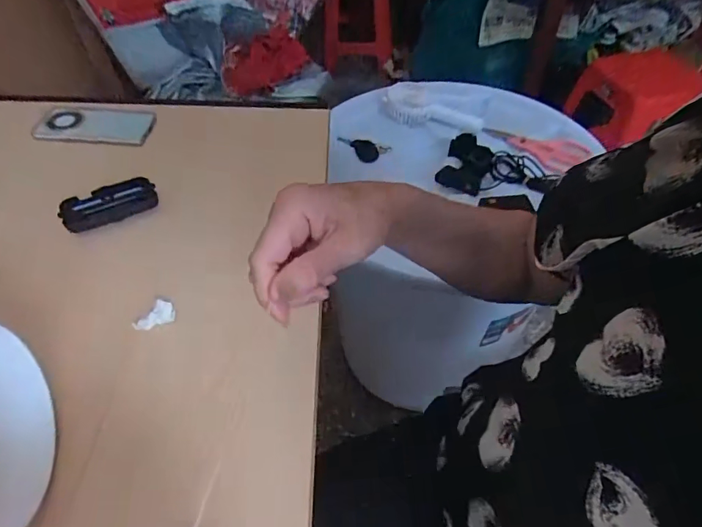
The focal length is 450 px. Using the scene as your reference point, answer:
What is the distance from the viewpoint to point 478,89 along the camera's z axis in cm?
104.1

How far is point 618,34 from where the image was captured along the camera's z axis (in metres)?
1.994

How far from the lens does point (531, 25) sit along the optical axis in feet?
6.444

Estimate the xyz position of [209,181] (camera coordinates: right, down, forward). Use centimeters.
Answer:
(-22.9, -13.4, 73.6)

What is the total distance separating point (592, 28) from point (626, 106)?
57.0cm

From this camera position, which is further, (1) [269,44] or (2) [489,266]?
(1) [269,44]

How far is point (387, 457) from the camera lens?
0.518 m

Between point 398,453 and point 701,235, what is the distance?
39.1 centimetres

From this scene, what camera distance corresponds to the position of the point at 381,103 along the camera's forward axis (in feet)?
3.063

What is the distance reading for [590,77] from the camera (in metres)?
1.592

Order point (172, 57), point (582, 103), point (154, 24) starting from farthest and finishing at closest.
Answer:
point (582, 103) > point (172, 57) > point (154, 24)

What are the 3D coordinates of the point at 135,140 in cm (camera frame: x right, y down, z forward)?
(-32.7, -18.7, 68.8)

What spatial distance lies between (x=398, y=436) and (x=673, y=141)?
15.79 inches

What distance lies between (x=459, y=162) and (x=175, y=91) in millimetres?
783

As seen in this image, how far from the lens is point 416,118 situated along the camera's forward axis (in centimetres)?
93.3

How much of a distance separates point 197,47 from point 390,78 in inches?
65.77

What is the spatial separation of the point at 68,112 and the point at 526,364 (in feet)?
2.428

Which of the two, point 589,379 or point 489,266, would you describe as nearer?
point 589,379

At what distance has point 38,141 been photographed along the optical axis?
2.191ft

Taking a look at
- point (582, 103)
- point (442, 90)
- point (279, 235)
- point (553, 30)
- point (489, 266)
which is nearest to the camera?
point (279, 235)

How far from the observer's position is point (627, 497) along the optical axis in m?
0.231

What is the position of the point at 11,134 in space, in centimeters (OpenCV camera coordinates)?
(-49.3, -18.8, 65.9)

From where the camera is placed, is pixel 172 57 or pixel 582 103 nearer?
pixel 172 57
